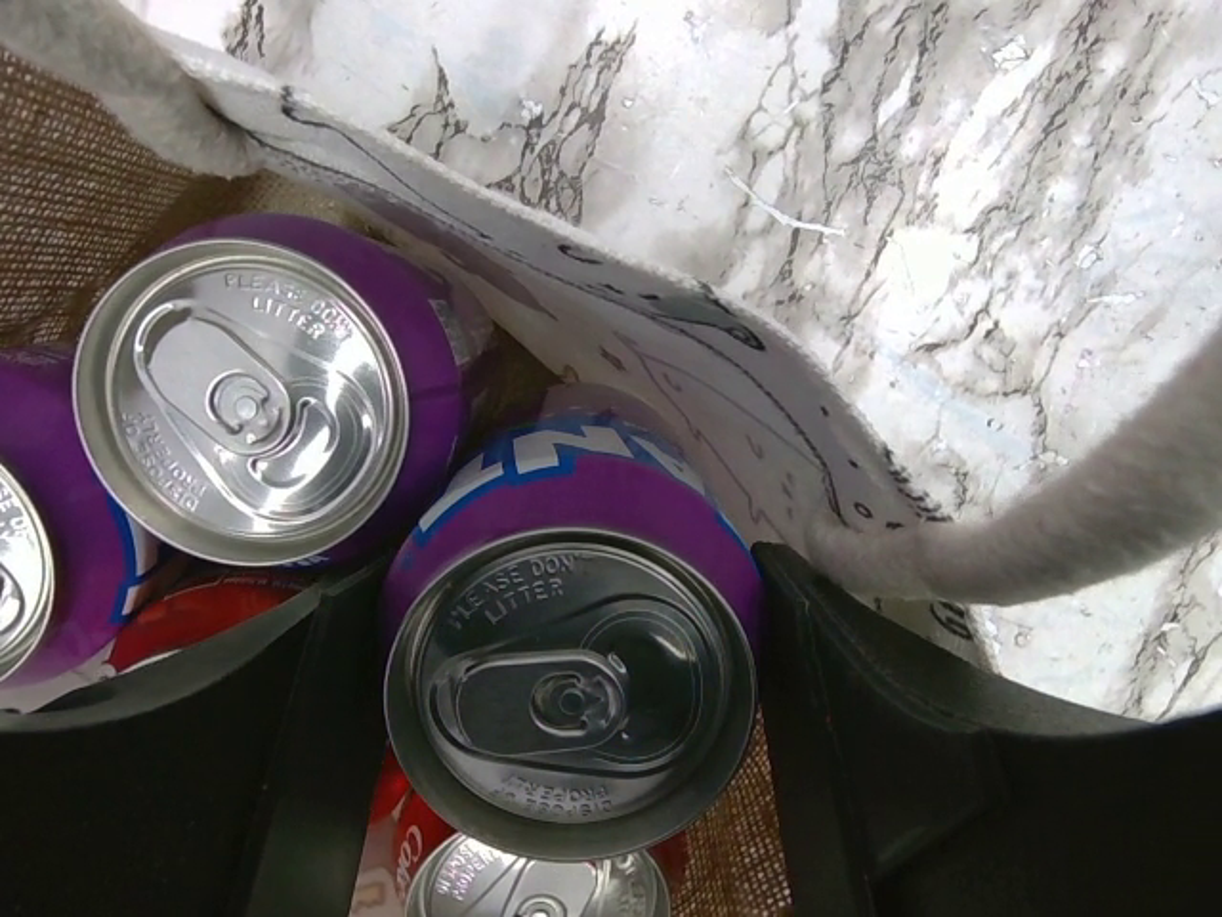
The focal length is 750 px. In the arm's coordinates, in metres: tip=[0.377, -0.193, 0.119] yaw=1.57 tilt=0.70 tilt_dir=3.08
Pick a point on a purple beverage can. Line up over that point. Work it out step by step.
Purple beverage can: at (571, 696)
Where the gripper would land: (581, 561)
Offset right in the image ≈ -0.002 m
Offset up in the image ≈ -0.004 m
Image right, in the arm's axes = (cos(yaw), sin(yaw)) = (cos(1.57), sin(1.57)) = (0.001, 1.000)
Image up, in the arm's axes = (-sin(yaw), cos(yaw)) = (-1.000, 0.001)
Move = offset right · image right + offset up · image up = -0.002 · (0.001, 1.000) + (-0.004) · (-1.000, 0.001) = (0.004, -0.002) m
Target = tip + move = (0.377, -0.193) + (0.004, -0.002) = (0.381, -0.195) m
Length of the move = √(0.004² + (-0.002)²) = 0.004 m
Lined up already (within 0.02 m)? 0.004 < 0.02, so yes
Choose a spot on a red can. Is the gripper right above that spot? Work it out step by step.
Red can: at (539, 889)
Where the gripper would land: (581, 561)
Offset right in the image ≈ -0.009 m
Offset up in the image ≈ -0.065 m
Image right, in the arm's axes = (cos(yaw), sin(yaw)) = (cos(1.57), sin(1.57)) = (0.001, 1.000)
Image up, in the arm's axes = (-sin(yaw), cos(yaw)) = (-1.000, 0.001)
Move = offset right · image right + offset up · image up = -0.009 · (0.001, 1.000) + (-0.065) · (-1.000, 0.001) = (0.065, -0.009) m
Target = tip + move = (0.377, -0.193) + (0.065, -0.009) = (0.442, -0.202) m
Length of the move = √(0.065² + (-0.009)²) = 0.066 m
Lined up (within 0.02 m)? 0.066 ≥ 0.02, so no
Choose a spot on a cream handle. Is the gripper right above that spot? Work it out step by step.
Cream handle: at (1070, 520)
Where the gripper would land: (581, 561)
Offset right in the image ≈ 0.042 m
Offset up in the image ≈ 0.028 m
Image right, in the arm's axes = (cos(yaw), sin(yaw)) = (cos(1.57), sin(1.57)) = (0.001, 1.000)
Image up, in the arm's axes = (-sin(yaw), cos(yaw)) = (-1.000, 0.001)
Move = offset right · image right + offset up · image up = 0.042 · (0.001, 1.000) + 0.028 · (-1.000, 0.001) = (-0.028, 0.042) m
Target = tip + move = (0.377, -0.193) + (-0.028, 0.042) = (0.349, -0.151) m
Length of the move = √((-0.028)² + 0.042²) = 0.050 m
Lined up (within 0.02 m)? 0.050 ≥ 0.02, so no
